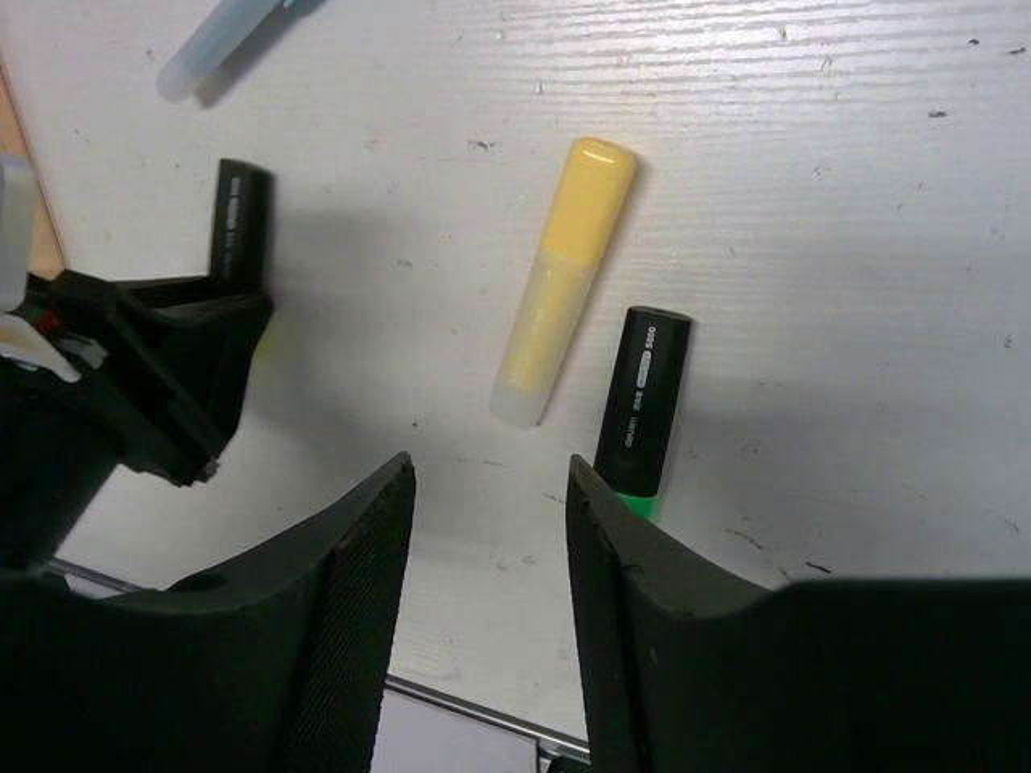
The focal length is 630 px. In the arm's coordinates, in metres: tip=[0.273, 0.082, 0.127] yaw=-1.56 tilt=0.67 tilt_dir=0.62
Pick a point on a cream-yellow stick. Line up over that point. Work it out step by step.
Cream-yellow stick: pixel (564, 274)
Where the gripper would land: (615, 353)
Offset right in the picture ≈ -0.019 m
Offset up in the picture ≈ 0.029 m
Picture right, in the arm's axes = (cos(yaw), sin(yaw)) = (cos(-1.56), sin(-1.56)) = (0.011, -1.000)
Picture up, in the arm's axes = (-sin(yaw), cos(yaw)) = (1.000, 0.011)
Move = offset right × picture right + offset up × picture up = -0.019 × (0.011, -1.000) + 0.029 × (1.000, 0.011) = (0.029, 0.019) m
Goal = tip + move = (0.273, 0.082) + (0.029, 0.019) = (0.302, 0.101) m
Length of the move = √(0.029² + 0.019²) = 0.035 m
Lined up before the move (within 0.02 m)? 0.035 ≥ 0.02, so no
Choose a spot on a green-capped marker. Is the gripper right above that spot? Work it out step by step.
Green-capped marker: pixel (641, 395)
Where the gripper would land: (615, 353)
Offset right in the picture ≈ 0.012 m
Offset up in the picture ≈ -0.014 m
Picture right, in the arm's axes = (cos(yaw), sin(yaw)) = (cos(-1.56), sin(-1.56)) = (0.011, -1.000)
Picture up, in the arm's axes = (-sin(yaw), cos(yaw)) = (1.000, 0.011)
Move = offset right × picture right + offset up × picture up = 0.012 × (0.011, -1.000) + (-0.014) × (1.000, 0.011) = (-0.014, -0.012) m
Goal = tip + move = (0.273, 0.082) + (-0.014, -0.012) = (0.259, 0.070) m
Length of the move = √((-0.014)² + (-0.012)²) = 0.018 m
Lined up (within 0.02 m)? 0.018 < 0.02, so yes
